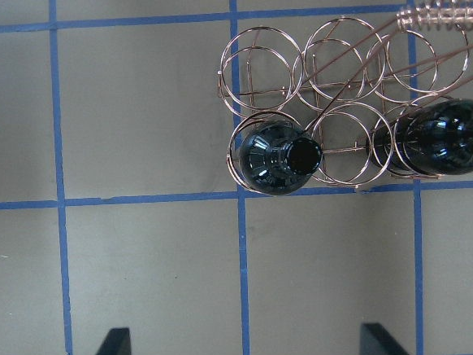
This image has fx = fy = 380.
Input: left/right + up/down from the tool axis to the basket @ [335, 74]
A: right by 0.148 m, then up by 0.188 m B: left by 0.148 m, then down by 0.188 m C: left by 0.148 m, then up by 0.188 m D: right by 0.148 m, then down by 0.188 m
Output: A
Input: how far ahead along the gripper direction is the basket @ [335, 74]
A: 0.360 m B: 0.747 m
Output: A
